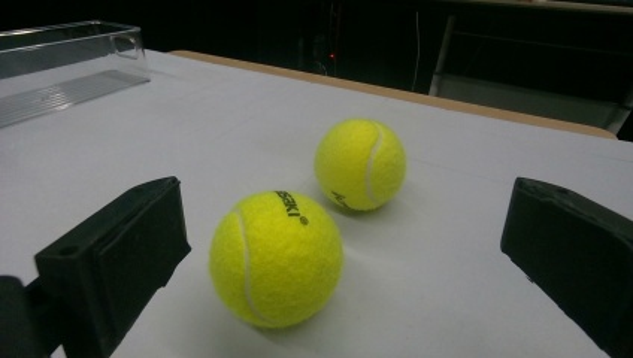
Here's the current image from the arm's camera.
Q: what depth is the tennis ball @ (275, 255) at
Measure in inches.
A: 5
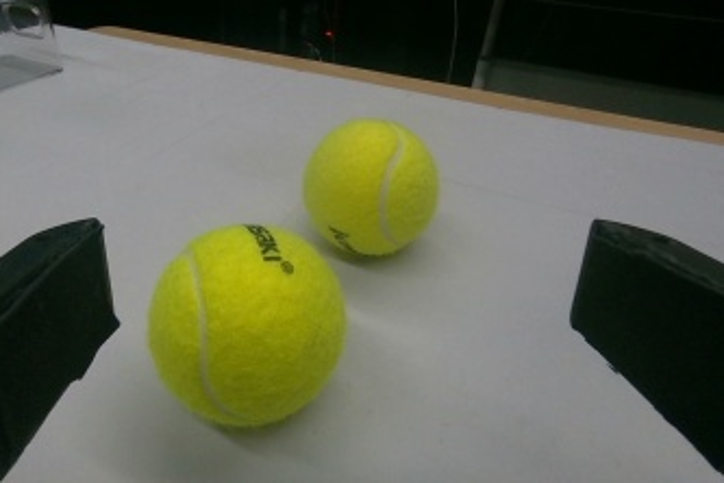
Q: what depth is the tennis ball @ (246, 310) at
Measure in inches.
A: 5
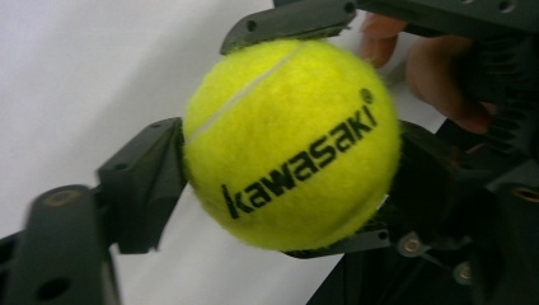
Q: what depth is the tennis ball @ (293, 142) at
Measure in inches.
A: 3
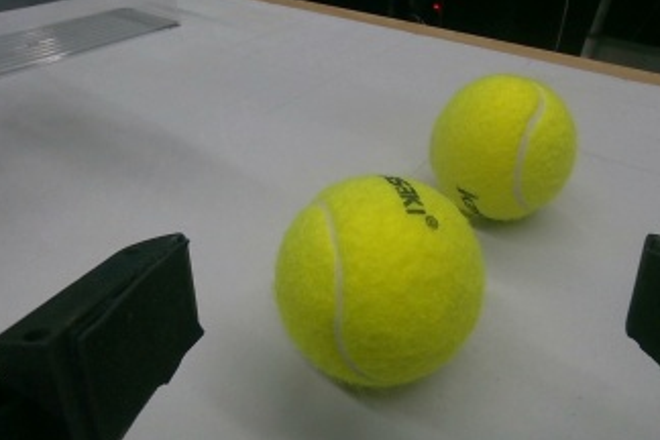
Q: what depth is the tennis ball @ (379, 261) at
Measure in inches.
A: 5
